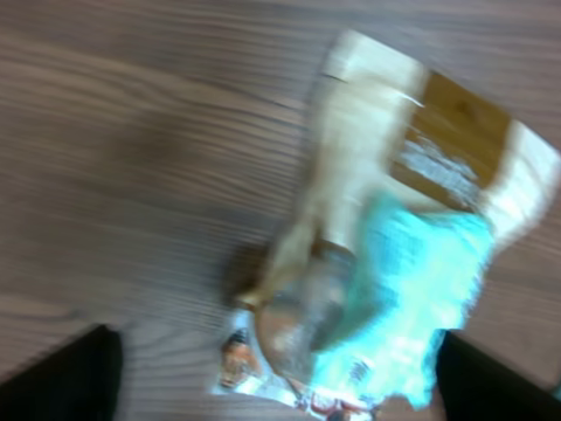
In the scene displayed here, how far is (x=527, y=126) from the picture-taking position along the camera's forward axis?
0.229 m

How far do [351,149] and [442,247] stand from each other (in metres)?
0.067

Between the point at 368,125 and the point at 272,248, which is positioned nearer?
the point at 368,125

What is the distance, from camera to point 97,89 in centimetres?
21.4

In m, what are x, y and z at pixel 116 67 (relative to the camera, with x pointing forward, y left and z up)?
(0.211, 0.093, 0.081)

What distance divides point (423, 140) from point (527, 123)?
80mm

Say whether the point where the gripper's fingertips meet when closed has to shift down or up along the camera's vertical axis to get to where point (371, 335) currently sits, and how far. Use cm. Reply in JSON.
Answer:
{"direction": "down", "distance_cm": 3.1}

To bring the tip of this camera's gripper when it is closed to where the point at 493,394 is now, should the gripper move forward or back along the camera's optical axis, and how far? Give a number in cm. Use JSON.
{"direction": "back", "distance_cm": 2.3}

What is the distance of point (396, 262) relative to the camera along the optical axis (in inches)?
7.22

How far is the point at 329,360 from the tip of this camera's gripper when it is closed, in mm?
120

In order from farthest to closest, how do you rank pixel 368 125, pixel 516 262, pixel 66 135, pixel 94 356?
pixel 516 262 → pixel 66 135 → pixel 368 125 → pixel 94 356

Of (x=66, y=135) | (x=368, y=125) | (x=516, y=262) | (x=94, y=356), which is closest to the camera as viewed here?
(x=94, y=356)

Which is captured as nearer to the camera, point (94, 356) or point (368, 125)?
point (94, 356)

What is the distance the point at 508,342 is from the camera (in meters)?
0.272

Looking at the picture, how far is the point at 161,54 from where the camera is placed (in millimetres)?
211

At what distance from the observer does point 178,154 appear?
0.226 metres

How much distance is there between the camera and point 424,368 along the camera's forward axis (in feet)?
0.689

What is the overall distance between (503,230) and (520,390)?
0.185m

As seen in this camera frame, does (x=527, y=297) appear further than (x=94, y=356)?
Yes

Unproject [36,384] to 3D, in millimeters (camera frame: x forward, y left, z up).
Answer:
(66, 43, -31)

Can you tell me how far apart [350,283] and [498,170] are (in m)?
0.105

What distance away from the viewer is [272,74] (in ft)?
0.708

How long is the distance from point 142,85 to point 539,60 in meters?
0.229

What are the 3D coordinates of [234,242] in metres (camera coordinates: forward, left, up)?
(0.242, 0.030, -0.020)

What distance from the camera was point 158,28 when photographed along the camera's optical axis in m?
0.207

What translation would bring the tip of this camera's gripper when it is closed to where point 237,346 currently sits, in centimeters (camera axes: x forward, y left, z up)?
(13.1, 2.3, -4.8)

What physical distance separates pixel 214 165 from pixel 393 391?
166 millimetres
